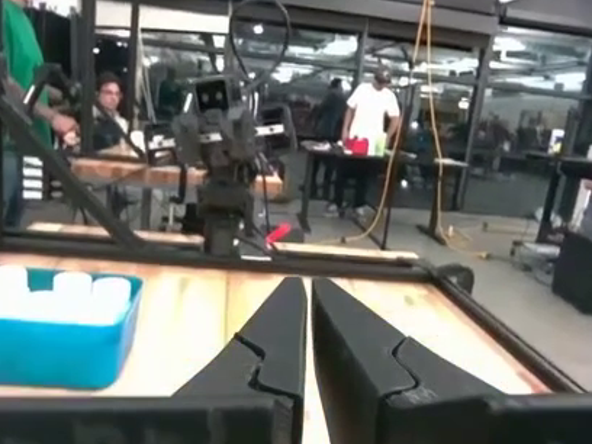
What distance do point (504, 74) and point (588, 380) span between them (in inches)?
124.66

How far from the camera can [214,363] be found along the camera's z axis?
0.067 metres

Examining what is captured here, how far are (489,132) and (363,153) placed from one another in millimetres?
1637

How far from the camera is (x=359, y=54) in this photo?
167.67 inches

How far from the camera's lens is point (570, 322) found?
2.992 m

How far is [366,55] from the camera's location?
168.04 inches

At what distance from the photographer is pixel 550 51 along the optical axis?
4563mm

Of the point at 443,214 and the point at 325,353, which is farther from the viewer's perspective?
the point at 443,214

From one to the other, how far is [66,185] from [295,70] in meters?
3.743

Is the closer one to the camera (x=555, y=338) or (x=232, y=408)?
(x=232, y=408)

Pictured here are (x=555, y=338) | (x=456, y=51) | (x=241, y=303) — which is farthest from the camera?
(x=456, y=51)

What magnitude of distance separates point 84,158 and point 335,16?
3.072 meters

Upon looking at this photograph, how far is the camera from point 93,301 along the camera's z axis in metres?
0.450

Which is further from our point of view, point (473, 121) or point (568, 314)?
point (473, 121)

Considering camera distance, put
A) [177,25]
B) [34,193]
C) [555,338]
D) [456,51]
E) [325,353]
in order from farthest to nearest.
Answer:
[456,51]
[177,25]
[555,338]
[34,193]
[325,353]

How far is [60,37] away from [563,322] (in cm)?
387.0

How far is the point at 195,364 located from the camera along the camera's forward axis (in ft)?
1.564

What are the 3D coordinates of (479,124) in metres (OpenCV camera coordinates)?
(1.759, -0.944, 4.624)

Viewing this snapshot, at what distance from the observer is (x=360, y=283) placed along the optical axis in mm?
774

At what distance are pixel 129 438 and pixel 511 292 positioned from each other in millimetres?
3719

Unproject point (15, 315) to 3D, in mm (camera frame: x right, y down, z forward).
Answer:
(-239, 80, 387)

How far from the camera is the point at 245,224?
30.61 inches

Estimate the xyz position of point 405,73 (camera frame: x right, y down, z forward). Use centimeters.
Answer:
(99.2, -135.7, 435.2)
